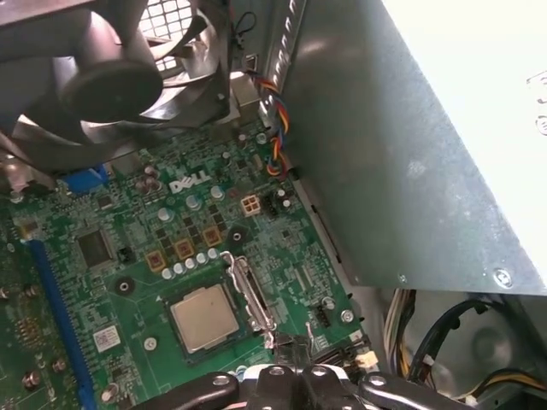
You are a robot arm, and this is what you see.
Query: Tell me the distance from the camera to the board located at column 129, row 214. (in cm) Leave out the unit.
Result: 21.5
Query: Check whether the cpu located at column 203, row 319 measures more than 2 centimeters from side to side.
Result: yes
